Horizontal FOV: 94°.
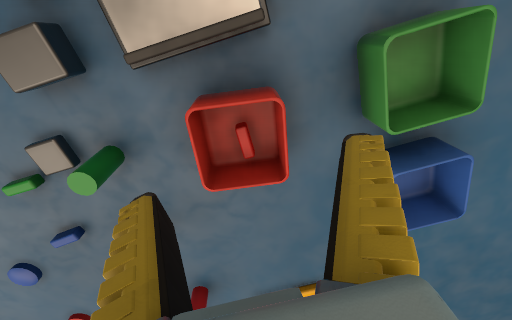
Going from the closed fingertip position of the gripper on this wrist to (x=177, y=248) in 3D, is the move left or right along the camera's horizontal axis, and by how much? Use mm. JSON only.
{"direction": "left", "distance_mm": 38}

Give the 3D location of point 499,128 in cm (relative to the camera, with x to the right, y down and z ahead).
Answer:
(26.8, -3.5, 26.2)

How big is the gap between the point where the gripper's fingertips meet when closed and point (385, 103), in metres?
0.13

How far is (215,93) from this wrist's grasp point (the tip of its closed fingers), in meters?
0.12

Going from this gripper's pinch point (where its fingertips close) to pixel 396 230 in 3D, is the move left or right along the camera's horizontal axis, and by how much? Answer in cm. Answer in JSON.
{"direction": "right", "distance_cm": 4.2}

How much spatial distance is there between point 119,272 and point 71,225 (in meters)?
0.27

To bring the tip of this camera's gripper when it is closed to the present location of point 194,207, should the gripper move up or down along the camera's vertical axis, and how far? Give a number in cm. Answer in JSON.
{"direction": "down", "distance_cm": 4.3}

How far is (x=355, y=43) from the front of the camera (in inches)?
8.47

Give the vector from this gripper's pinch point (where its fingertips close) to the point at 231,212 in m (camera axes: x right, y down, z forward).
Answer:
(-0.028, 0.050, 0.156)

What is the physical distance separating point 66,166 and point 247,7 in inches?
8.99

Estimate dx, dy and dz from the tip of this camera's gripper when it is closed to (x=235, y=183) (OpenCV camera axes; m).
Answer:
(-0.017, 0.007, 0.084)

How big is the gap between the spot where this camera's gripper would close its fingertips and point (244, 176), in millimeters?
94

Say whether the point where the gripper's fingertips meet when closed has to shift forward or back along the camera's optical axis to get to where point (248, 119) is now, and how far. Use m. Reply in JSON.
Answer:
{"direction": "forward", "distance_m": 0.099}

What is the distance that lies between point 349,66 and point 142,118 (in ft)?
0.68

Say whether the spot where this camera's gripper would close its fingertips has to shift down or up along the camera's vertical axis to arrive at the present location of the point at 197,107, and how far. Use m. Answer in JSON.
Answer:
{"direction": "up", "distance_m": 0.055}

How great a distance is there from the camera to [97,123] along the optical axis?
0.773ft

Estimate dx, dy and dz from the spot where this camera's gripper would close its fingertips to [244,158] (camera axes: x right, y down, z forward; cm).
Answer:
(-1.0, -1.6, 11.9)

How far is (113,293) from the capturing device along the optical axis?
0.250ft

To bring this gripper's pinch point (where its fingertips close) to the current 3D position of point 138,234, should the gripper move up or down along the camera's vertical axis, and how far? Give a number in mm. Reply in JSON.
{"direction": "down", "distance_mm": 17}

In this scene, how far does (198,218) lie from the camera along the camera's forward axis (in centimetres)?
29.7
